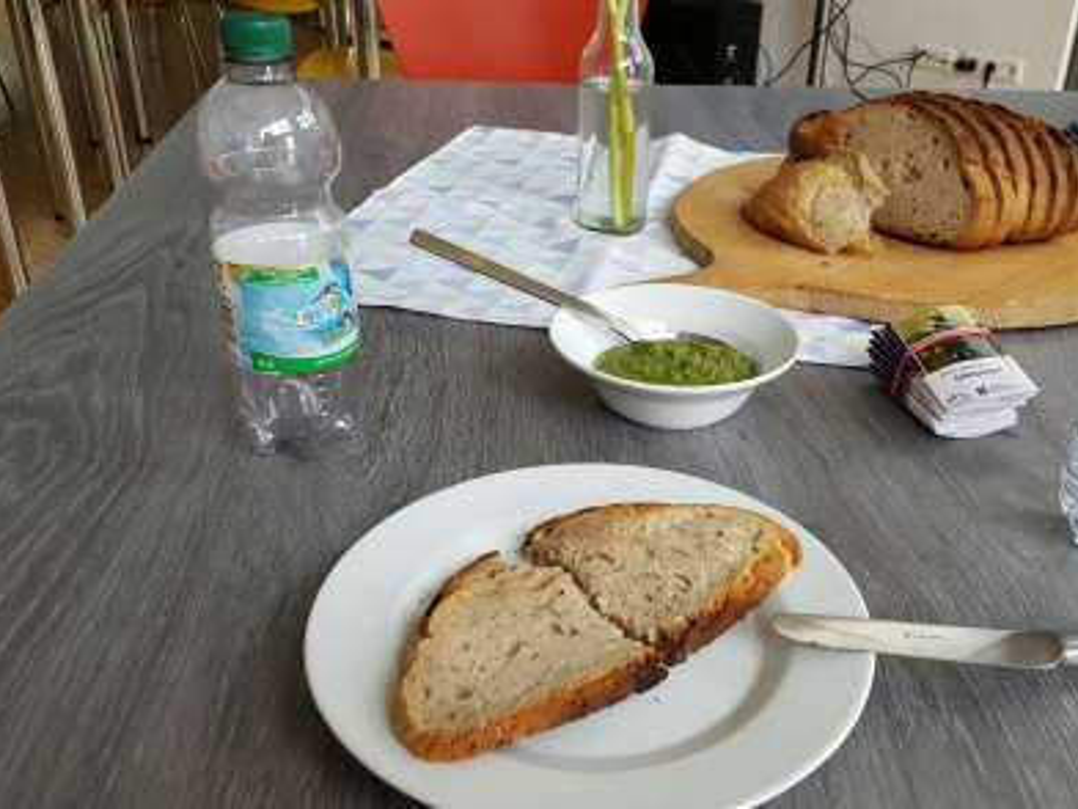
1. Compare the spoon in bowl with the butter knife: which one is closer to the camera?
Closer: the butter knife
